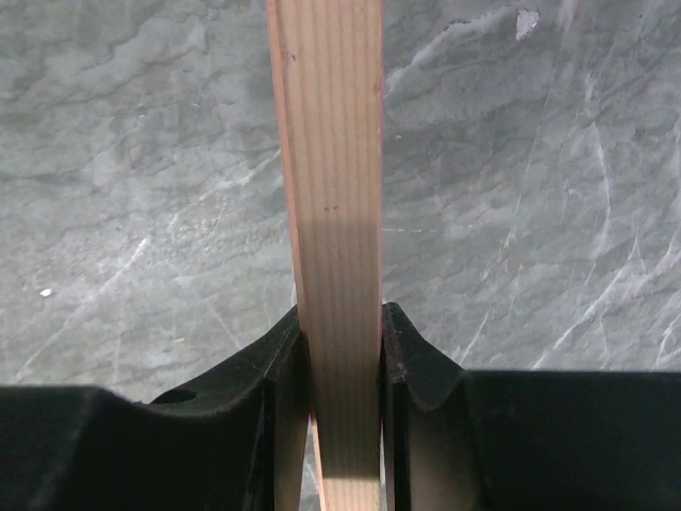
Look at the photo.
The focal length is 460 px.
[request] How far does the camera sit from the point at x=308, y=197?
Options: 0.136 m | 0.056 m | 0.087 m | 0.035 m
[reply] 0.087 m
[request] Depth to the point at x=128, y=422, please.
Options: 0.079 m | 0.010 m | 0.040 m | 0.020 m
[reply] 0.040 m
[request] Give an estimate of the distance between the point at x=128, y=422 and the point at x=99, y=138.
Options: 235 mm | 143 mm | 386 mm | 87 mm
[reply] 143 mm
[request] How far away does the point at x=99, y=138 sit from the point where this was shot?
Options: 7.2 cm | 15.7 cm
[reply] 15.7 cm
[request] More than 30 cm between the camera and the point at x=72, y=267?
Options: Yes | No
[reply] No
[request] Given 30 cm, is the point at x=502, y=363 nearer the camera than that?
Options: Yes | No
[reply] Yes
